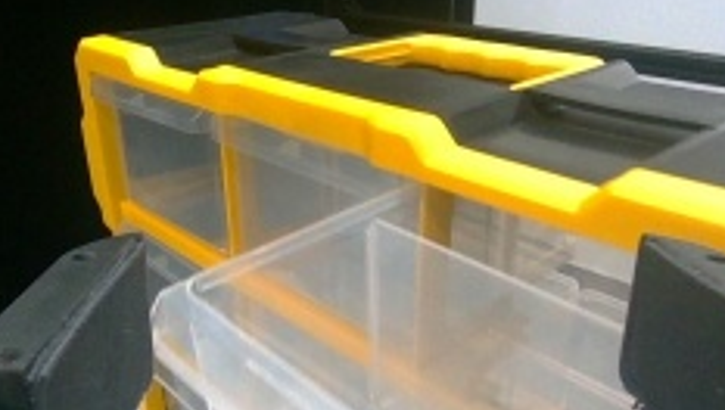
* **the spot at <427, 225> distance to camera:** 23.5 centimeters.
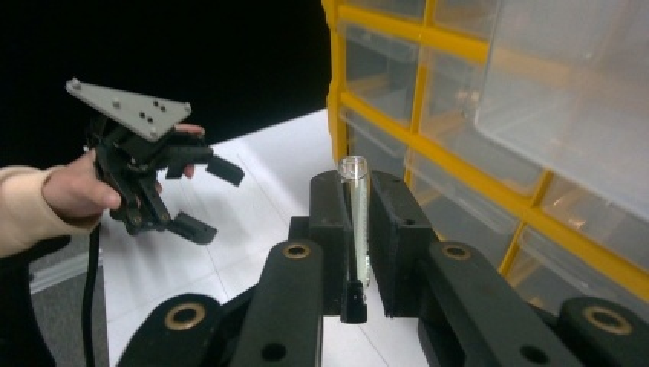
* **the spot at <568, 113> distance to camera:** 10.4 centimeters.
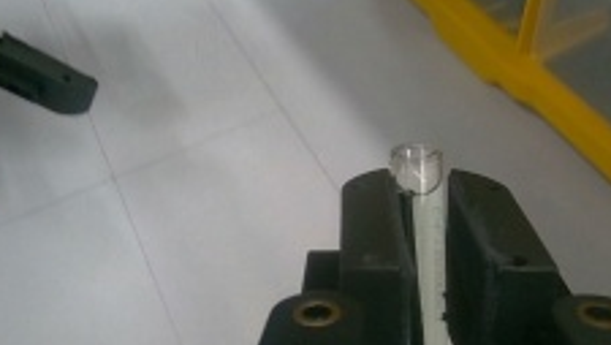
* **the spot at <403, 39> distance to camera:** 34.5 centimeters.
